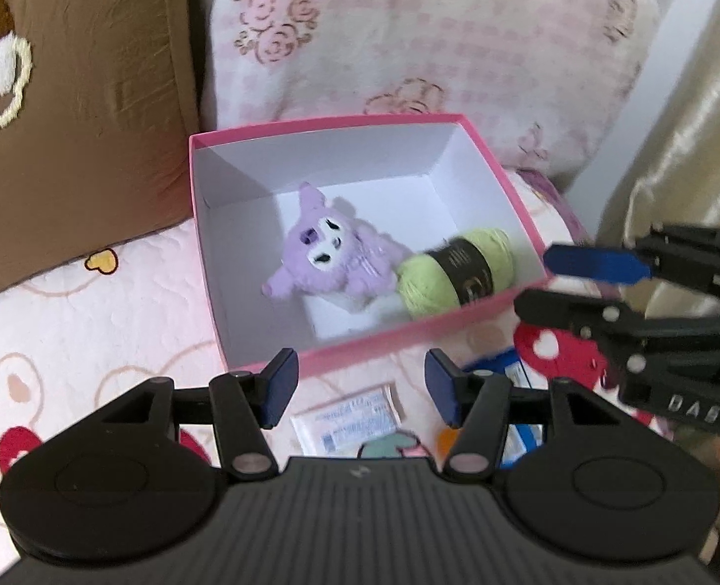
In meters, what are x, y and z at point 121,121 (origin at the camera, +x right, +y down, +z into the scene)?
(-0.184, -0.128, 0.218)

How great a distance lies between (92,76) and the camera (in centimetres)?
17.9

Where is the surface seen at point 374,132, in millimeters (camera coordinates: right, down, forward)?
(15, -160, 346)

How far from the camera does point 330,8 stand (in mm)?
227

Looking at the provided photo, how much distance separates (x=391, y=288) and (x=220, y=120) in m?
0.224

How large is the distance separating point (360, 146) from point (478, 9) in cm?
19.1

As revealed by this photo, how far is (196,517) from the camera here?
46mm

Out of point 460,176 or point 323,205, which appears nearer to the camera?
point 323,205

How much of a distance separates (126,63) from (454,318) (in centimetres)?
32.0

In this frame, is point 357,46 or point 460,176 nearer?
point 357,46

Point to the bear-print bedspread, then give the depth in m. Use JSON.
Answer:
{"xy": [82, 336], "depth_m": 0.281}

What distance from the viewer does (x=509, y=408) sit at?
0.289ft

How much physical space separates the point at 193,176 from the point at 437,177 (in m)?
0.292

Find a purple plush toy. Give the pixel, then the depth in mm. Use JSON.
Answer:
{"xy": [325, 262], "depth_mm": 297}

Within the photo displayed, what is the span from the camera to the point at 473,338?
0.378 metres

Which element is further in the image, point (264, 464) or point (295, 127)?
point (295, 127)

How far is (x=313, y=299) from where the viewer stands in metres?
0.355

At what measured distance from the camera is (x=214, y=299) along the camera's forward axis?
0.255m

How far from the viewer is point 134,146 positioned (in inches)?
9.51

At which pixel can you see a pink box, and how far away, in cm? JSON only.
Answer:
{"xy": [513, 198], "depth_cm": 33.0}
